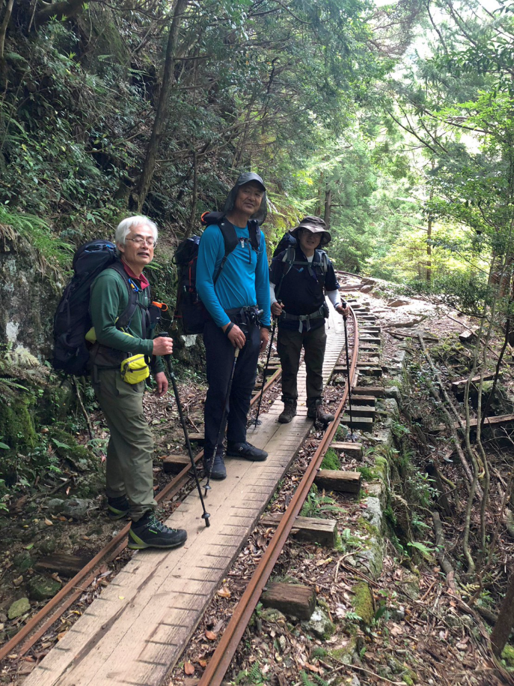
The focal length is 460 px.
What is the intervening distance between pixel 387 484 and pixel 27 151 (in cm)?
606

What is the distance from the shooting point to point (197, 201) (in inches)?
388

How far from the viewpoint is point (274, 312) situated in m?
5.24

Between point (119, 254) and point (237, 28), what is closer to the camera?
point (119, 254)

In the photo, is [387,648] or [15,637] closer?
[15,637]

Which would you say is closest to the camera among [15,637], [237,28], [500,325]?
[15,637]

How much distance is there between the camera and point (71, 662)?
247 centimetres

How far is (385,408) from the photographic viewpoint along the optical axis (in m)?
7.00

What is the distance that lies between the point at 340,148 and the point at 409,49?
6984mm

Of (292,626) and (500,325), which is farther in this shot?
(500,325)

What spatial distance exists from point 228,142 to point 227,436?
6.77 m

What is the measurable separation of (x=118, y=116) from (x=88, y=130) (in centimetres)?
77

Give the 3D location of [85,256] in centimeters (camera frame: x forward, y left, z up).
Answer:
(337, 125, 63)

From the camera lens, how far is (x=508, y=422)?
8914mm

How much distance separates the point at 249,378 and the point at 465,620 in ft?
9.41

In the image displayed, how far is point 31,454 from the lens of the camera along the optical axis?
14.9 feet

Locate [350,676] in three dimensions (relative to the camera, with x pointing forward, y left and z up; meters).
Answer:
(2.73, -0.55, -1.96)

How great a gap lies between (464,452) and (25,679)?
26.0ft

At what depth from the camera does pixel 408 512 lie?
18.7 feet

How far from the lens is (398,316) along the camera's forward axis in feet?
47.5

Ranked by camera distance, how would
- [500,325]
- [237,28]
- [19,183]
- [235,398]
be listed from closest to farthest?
[235,398], [19,183], [237,28], [500,325]

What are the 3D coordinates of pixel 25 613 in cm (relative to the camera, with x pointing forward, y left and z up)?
(311, 156, -181)

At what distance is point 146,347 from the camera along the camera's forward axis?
334cm
